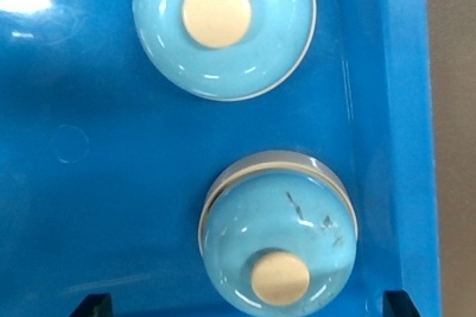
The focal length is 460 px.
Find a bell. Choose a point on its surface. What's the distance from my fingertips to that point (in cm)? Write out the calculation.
Where the fingertips would meet: pixel (247, 300), depth ≈ 16.4 cm
Bell: pixel (278, 251), depth ≈ 15.4 cm
Ahead = object depth - fingertip depth = 15.4 - 16.4 = -1.0 cm
Right of the fingertips ≈ 1.1 cm
Down from the fingertips ≈ -2.0 cm
Distance = √(ahead² + right² + down²) = √((-1.0)² + 1.1² + (-2.0)²) = 2.5 cm
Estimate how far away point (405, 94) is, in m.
0.149
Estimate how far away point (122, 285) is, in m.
0.202
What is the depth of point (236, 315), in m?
0.206
